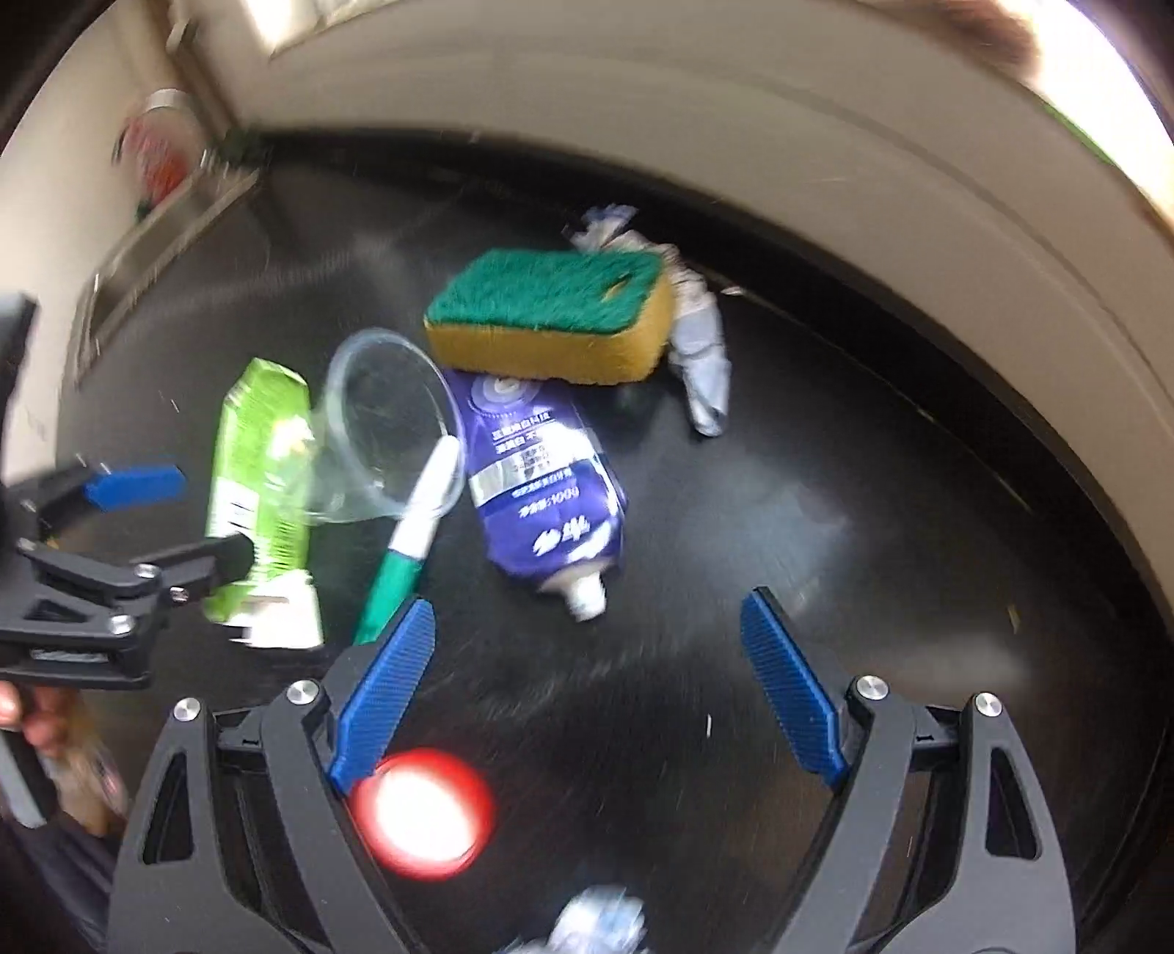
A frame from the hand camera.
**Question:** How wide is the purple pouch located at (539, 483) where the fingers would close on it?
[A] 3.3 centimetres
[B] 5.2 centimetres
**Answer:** B

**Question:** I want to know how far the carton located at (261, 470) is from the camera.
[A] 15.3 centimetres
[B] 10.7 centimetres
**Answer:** A

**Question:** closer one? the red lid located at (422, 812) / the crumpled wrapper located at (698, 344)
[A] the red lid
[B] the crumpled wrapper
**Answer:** A

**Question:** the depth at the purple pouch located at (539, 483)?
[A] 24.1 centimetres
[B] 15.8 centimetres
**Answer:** B

